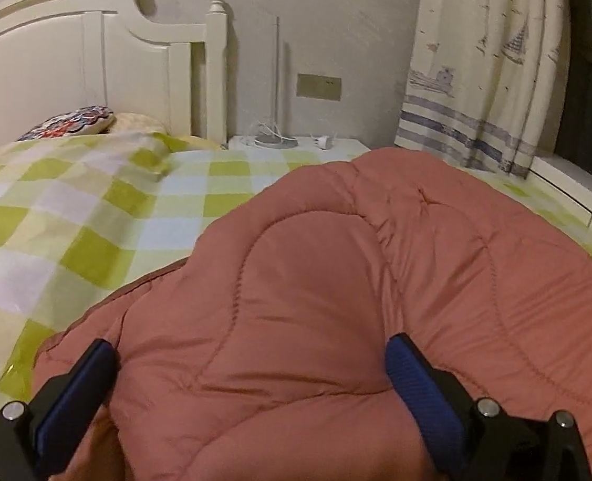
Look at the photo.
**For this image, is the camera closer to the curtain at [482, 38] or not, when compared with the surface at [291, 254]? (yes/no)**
no

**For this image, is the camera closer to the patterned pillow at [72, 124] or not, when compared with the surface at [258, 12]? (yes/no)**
yes

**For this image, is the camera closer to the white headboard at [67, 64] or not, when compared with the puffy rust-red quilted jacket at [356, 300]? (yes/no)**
no

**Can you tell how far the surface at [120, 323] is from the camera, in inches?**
4.7

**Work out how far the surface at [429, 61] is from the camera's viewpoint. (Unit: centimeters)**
88.6

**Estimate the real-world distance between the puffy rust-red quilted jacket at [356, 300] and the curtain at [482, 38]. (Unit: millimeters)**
994

